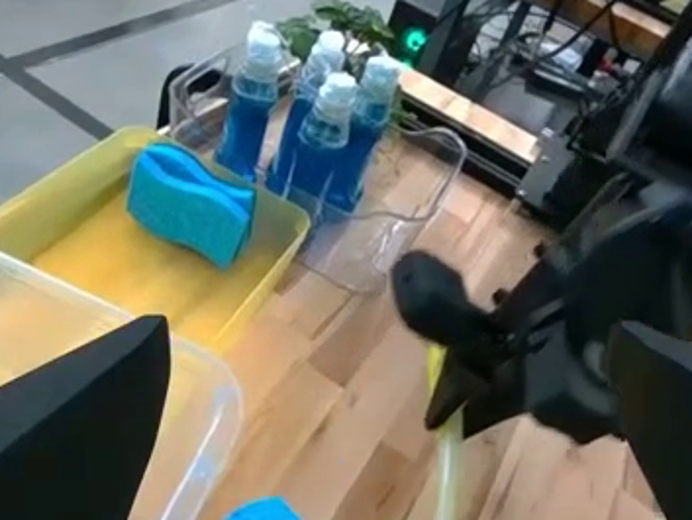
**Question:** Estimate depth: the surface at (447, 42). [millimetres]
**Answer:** Looks like 1949 millimetres.

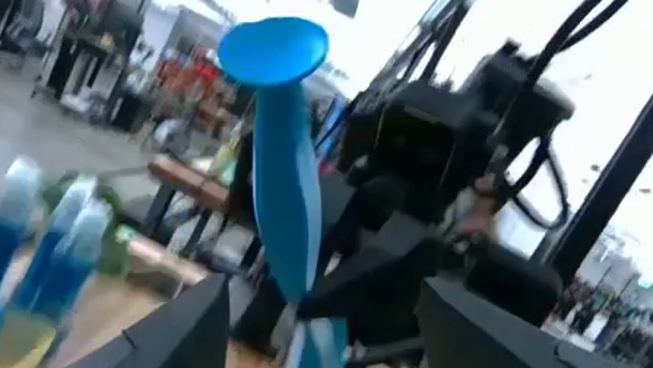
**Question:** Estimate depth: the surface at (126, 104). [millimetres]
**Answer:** Looks like 5483 millimetres.

